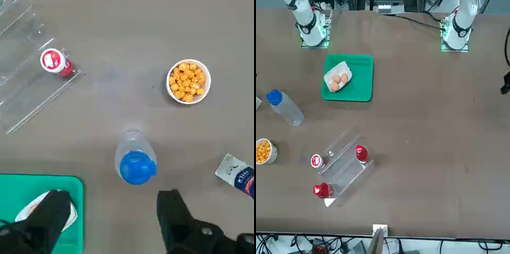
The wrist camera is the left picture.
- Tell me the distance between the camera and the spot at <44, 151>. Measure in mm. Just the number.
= 621
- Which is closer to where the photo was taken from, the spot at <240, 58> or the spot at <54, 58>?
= spot at <54, 58>
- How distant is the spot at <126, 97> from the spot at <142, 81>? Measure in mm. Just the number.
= 65
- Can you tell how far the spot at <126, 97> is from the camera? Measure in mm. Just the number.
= 605
